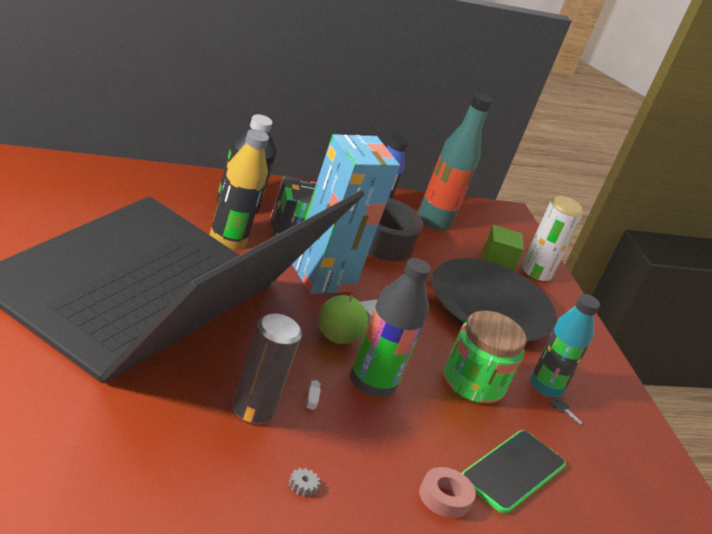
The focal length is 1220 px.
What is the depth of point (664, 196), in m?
3.13
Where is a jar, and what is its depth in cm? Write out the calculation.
Pixel: (485, 357)
Edges: (465, 398), (504, 315)
Apparent size = sqrt((504 - 465)^2 + (398 - 315)^2) = 92 px
Physical size: about 12.3 cm
Depth = focal length * physical size / apparent size = 1220 * 12.3 / 92 = 163.1 cm
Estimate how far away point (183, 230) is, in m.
1.74
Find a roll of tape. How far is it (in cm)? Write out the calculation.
Pixel: (443, 500)
Edges: (423, 480), (471, 504)
Apparent size = sqrt((471 - 423)^2 + (504 - 480)^2) = 54 px
Physical size: about 6.2 cm
Depth = focal length * physical size / apparent size = 1220 * 6.2 / 54 = 140.1 cm
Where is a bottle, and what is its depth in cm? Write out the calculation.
Pixel: (565, 348)
Edges: (542, 394), (591, 296)
Apparent size = sqrt((591 - 542)^2 + (394 - 296)^2) = 110 px
Physical size: about 15.7 cm
Depth = focal length * physical size / apparent size = 1220 * 15.7 / 110 = 174.1 cm
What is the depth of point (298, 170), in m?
2.11
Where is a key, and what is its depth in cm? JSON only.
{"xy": [564, 408], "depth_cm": 167.6}
